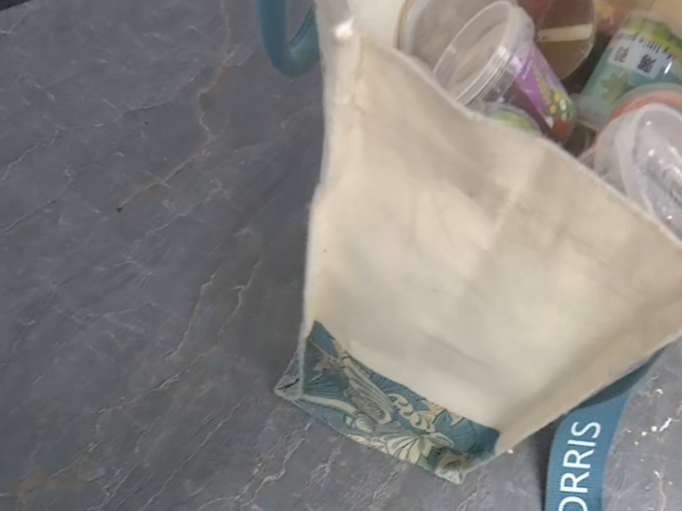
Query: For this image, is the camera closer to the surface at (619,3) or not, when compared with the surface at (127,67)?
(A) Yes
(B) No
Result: (A) Yes
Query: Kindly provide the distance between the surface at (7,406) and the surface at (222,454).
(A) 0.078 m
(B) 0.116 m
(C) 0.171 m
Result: (B) 0.116 m
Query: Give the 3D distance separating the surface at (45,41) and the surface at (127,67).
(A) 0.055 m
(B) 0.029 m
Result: (A) 0.055 m
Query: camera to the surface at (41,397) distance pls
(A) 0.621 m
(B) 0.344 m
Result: (B) 0.344 m
